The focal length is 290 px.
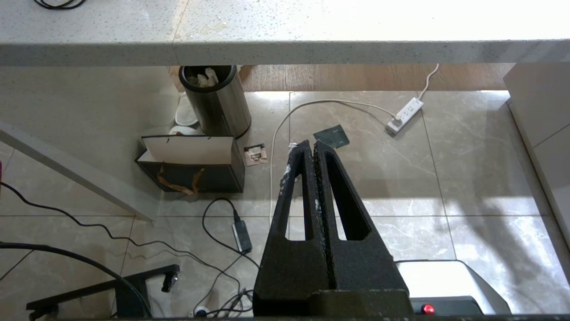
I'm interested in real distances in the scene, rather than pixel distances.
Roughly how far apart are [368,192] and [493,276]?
50.2 cm

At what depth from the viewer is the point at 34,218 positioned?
1.132 meters

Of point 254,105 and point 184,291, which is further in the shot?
point 254,105

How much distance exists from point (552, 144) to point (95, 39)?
4.393 ft

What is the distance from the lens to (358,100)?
133.5 centimetres

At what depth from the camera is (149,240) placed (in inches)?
41.88

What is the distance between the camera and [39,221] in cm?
112.5

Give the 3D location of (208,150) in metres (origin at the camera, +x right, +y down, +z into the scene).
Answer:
(-0.259, -0.043, 0.970)

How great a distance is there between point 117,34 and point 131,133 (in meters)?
0.649

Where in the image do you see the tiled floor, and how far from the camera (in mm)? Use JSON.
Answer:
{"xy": [445, 178], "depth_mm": 1148}

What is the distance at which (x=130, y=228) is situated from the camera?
1082 mm

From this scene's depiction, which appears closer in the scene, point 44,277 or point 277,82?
point 44,277

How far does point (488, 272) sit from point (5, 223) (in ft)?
6.002

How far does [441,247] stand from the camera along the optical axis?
1033 mm

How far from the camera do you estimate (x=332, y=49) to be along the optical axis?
0.360 metres

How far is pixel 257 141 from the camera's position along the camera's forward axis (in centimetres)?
126.0

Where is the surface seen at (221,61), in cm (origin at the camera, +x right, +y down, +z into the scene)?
(-8.3, -13.2, 37.6)
